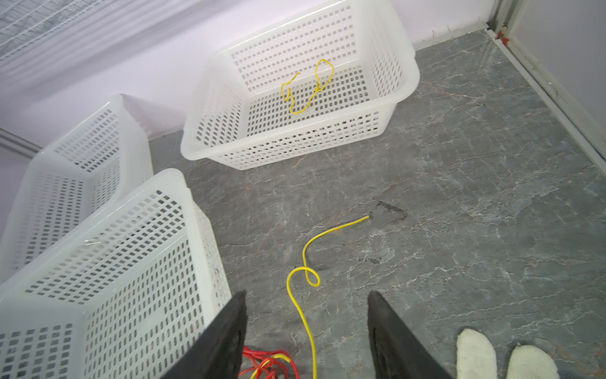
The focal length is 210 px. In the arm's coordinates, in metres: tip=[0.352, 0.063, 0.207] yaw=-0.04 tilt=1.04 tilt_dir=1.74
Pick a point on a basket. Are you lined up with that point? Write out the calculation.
Basket: pixel (243, 129)
Spot straight below the gripper: (358, 311)
Gap right in the image ≈ -0.199 m
Gap up in the image ≈ 0.317 m
Image right, in the arm's axes = (cos(yaw), sin(yaw)) = (cos(-0.04), sin(-0.04)) = (0.999, -0.040)
Image up, in the arm's axes = (-sin(yaw), cos(yaw)) = (0.040, 0.999)
Move = gap right × image right + gap up × image up = -0.199 × (0.999, -0.040) + 0.317 × (0.040, 0.999) = (-0.186, 0.325) m
New position = tip + move = (0.352, 0.063) + (-0.186, 0.325) = (0.166, 0.388) m
Distance to move = √((-0.186)² + 0.325²) = 0.374 m
Lined up (within 0.02 m)? 0.374 ≥ 0.02, so no
